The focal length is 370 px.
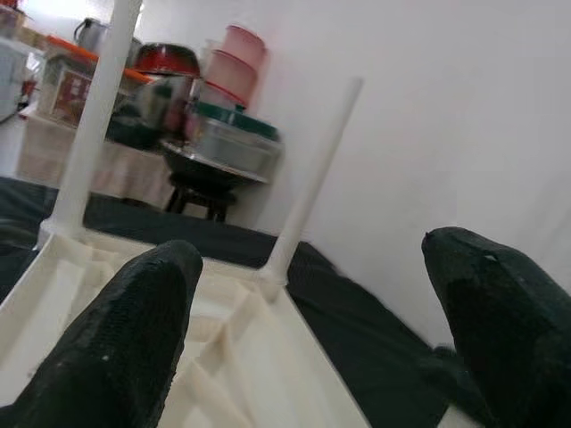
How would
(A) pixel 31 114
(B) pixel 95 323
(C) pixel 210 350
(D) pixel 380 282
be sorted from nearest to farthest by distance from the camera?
(B) pixel 95 323, (C) pixel 210 350, (D) pixel 380 282, (A) pixel 31 114

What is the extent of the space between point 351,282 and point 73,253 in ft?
2.089

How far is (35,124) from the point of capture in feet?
3.940

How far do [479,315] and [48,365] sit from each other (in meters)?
0.081

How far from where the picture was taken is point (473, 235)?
88mm

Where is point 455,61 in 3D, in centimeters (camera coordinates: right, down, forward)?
(39.0, -36.0, 85.1)

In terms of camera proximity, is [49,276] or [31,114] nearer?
[49,276]

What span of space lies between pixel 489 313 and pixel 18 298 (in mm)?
422

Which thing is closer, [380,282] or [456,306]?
[456,306]

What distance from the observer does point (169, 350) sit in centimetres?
7.8

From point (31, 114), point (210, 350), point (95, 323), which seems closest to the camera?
point (95, 323)

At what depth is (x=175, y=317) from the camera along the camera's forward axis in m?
0.081

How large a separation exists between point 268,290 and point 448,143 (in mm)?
532

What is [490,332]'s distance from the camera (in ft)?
0.243

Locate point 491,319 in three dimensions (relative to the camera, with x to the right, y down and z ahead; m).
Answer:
(0.041, 0.022, 0.074)

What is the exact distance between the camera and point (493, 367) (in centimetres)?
7.3

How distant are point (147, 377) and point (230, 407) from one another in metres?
0.320

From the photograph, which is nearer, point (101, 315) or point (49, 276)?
point (101, 315)

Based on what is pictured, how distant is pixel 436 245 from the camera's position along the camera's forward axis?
0.093 m

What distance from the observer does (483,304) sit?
75 millimetres

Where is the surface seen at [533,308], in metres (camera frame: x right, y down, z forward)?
(0.043, 0.017, 0.064)

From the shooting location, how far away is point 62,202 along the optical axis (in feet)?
1.655

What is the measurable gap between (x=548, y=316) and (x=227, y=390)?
0.359 m
